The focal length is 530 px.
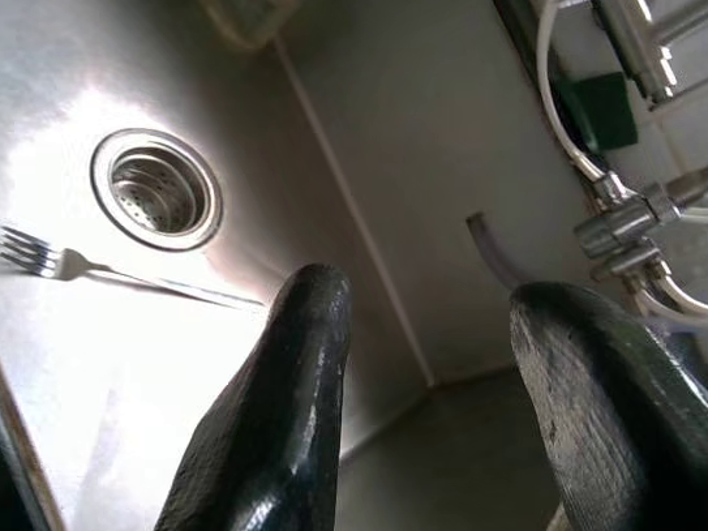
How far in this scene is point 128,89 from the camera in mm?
420

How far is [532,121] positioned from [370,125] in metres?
0.16

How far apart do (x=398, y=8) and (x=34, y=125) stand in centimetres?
31.0

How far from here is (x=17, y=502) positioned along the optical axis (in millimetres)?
261

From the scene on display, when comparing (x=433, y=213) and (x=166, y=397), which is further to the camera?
(x=433, y=213)

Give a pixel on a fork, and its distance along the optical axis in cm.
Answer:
(104, 269), 34.7 cm

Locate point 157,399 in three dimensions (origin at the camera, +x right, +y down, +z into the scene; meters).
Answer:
(-0.127, 0.087, 0.337)

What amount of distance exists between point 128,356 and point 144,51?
0.27m

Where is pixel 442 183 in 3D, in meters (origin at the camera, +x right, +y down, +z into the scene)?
(0.081, -0.075, 0.480)

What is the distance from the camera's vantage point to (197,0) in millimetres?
505

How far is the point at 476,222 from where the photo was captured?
462mm

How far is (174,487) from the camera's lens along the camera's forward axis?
0.196ft

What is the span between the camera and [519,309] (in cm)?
9.4

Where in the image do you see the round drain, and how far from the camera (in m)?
(155, 189), 0.424 m

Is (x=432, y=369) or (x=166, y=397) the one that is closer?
(x=166, y=397)

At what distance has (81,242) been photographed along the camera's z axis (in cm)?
34.5

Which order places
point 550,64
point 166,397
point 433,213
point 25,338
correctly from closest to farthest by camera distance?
point 25,338 → point 166,397 → point 550,64 → point 433,213

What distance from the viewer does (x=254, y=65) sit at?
0.53 m

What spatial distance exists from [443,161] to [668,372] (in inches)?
16.77
